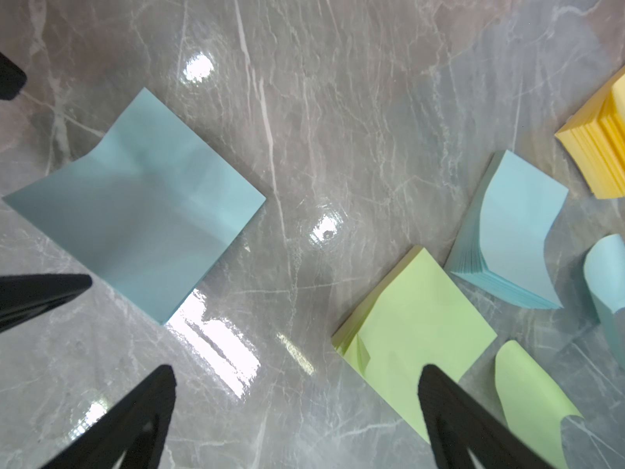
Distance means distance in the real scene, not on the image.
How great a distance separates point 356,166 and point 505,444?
0.409 ft

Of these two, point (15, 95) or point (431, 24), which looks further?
point (431, 24)

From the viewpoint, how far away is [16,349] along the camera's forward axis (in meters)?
0.13

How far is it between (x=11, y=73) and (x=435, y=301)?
226 mm

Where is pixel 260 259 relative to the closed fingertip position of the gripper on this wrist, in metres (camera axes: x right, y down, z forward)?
(-0.025, -0.035, 0.055)

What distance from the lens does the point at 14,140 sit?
121mm

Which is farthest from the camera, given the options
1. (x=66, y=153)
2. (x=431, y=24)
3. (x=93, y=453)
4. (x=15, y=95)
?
(x=431, y=24)

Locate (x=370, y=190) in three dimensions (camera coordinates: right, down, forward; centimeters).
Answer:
(3.4, -2.5, 15.9)

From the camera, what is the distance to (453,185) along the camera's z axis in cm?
16.9

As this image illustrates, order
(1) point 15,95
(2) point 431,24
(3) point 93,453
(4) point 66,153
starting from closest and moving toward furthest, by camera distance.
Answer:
1. (3) point 93,453
2. (1) point 15,95
3. (4) point 66,153
4. (2) point 431,24

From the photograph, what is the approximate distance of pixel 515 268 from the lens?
153 mm

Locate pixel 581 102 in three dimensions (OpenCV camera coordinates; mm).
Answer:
(174, -80, 180)

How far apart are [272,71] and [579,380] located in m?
0.29

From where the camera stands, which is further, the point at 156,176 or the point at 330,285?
the point at 330,285

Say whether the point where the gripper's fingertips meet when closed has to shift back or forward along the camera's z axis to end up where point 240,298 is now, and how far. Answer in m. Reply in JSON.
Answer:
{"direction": "forward", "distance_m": 0.055}

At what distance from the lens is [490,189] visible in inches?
6.49

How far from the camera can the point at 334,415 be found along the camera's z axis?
0.17 meters

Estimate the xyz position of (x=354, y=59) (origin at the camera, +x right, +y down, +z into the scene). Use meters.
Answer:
(0.024, -0.093, 0.149)

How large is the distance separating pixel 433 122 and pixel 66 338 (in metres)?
0.24

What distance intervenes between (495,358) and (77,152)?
0.915 feet

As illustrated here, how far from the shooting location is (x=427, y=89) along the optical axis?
0.521 ft

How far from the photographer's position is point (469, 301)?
7.06 inches

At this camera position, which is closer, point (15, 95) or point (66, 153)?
point (15, 95)

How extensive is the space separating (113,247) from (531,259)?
0.737 ft

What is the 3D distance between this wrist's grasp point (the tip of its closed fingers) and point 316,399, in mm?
85

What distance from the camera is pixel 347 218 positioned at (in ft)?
0.52

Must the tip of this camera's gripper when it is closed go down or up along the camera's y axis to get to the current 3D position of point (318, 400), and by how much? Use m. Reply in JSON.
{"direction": "down", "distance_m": 0.048}
